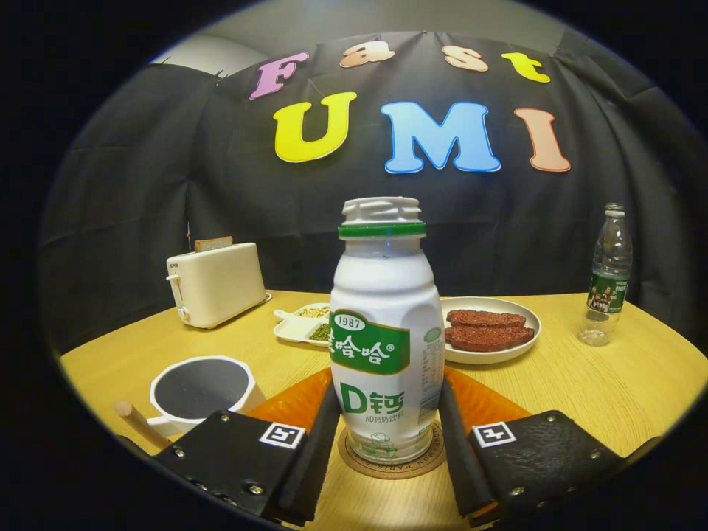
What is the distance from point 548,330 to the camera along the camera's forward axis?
27.5cm

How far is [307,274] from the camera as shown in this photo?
866mm

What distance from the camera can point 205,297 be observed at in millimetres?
426

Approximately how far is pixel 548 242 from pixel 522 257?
115 millimetres

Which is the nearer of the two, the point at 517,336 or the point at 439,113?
the point at 517,336

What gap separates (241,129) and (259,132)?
0.476ft

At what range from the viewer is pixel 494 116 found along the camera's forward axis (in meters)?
0.564

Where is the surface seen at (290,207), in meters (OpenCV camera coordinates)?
(-0.238, -0.240, 0.843)

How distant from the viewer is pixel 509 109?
1.760 ft

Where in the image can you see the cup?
[198, 391]

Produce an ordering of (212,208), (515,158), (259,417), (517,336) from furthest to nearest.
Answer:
1. (212,208)
2. (515,158)
3. (517,336)
4. (259,417)

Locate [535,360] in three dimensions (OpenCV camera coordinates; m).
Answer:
(0.221, 0.137, 0.217)

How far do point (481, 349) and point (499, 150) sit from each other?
71.6 centimetres

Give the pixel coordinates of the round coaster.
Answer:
(397, 470)

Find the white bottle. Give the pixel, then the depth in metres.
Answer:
[385,331], 0.089 metres

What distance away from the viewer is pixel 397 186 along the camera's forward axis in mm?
714

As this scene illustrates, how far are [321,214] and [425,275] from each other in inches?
29.69

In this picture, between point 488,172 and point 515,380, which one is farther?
point 488,172

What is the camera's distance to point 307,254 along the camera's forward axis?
0.850 m

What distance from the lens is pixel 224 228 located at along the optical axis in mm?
958
